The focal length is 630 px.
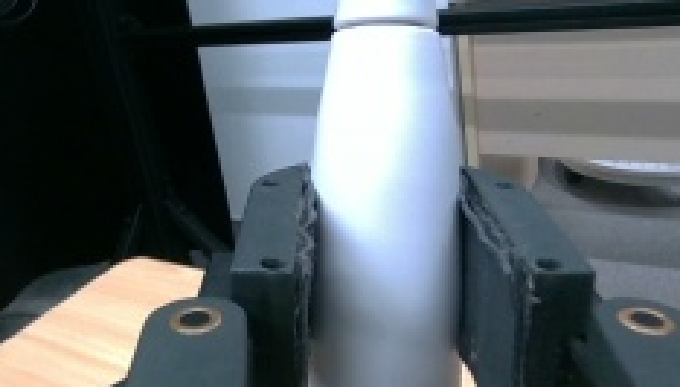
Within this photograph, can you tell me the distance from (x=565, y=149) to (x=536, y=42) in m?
0.246

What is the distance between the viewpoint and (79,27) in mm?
1440

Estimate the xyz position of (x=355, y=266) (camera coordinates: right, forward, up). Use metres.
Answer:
(0.002, 0.094, -0.011)

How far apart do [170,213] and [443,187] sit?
1.598 meters

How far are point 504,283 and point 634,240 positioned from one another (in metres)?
1.735

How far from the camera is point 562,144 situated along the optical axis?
4.517ft

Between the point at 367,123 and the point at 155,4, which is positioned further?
the point at 155,4

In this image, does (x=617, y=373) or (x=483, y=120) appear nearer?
(x=617, y=373)

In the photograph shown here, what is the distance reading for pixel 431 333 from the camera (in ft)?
0.314

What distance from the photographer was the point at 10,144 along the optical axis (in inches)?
54.07

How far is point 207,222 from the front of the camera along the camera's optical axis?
174.3cm

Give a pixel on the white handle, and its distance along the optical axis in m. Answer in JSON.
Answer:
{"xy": [382, 269], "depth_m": 0.094}

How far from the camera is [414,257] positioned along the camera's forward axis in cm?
9.4

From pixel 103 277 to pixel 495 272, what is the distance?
59.3 centimetres

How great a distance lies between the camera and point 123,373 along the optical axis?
1.558ft

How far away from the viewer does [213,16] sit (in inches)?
63.08

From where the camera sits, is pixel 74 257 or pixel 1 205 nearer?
pixel 1 205

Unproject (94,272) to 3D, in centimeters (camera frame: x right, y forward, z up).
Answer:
(-62.8, 160.6, -20.1)
